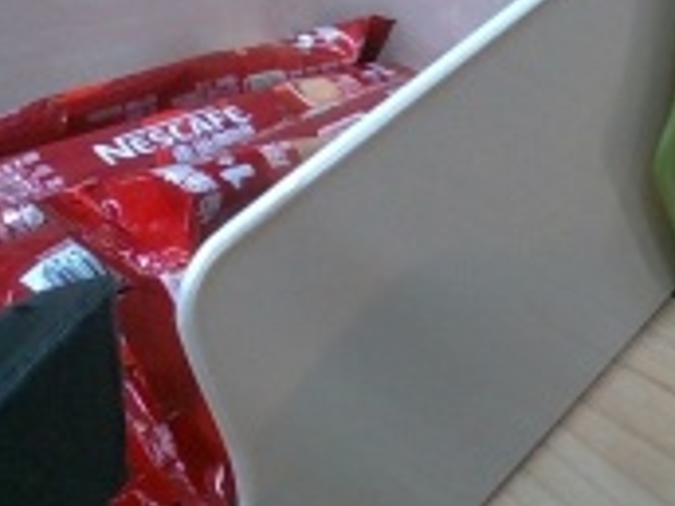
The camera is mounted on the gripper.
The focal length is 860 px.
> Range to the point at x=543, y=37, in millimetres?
128 millimetres
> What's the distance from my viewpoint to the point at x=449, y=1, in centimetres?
22.7 centimetres
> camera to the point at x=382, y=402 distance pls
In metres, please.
0.143 metres
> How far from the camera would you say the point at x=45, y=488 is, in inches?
3.0 inches
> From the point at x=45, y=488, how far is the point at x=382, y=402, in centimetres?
7.5 centimetres
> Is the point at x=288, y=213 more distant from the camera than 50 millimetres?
yes
